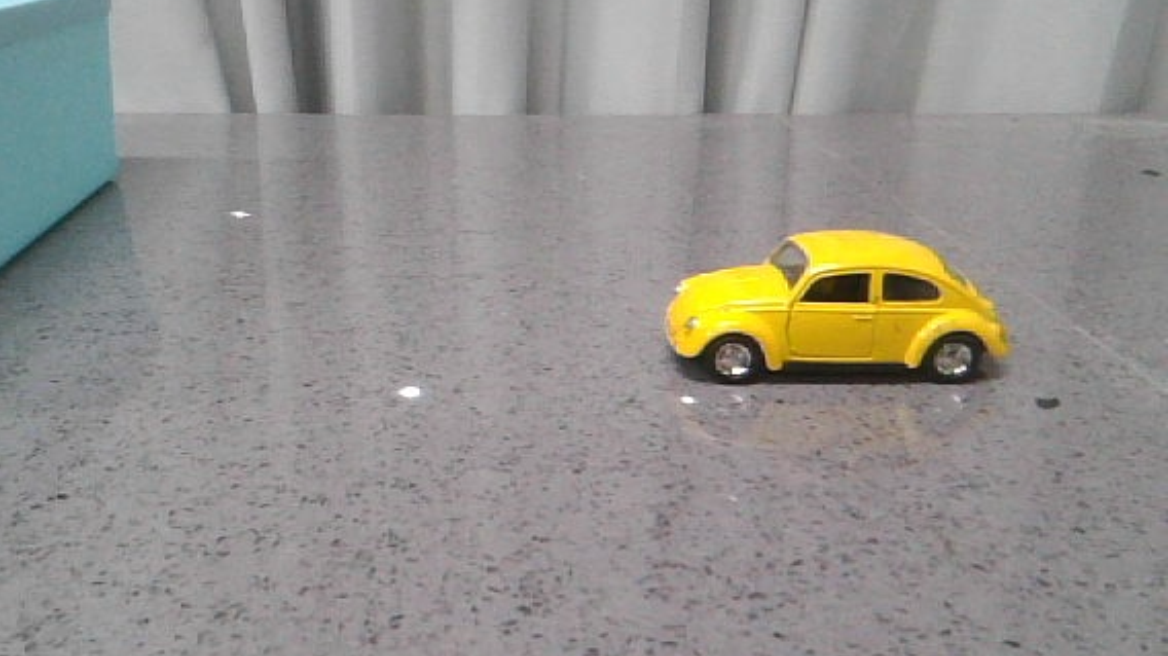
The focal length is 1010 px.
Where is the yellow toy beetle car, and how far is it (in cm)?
(852, 297), 31.3 cm
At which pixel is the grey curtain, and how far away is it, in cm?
(229, 1), 79.1 cm
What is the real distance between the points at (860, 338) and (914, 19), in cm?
57.0
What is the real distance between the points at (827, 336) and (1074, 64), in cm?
58.3
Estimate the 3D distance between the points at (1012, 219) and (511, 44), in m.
0.42
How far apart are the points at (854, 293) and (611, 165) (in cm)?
48.8
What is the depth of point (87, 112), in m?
0.51
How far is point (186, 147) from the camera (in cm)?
75.6
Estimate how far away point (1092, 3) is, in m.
0.73
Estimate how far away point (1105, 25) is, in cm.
73.8
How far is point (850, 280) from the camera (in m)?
0.31
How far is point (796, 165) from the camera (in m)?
0.77
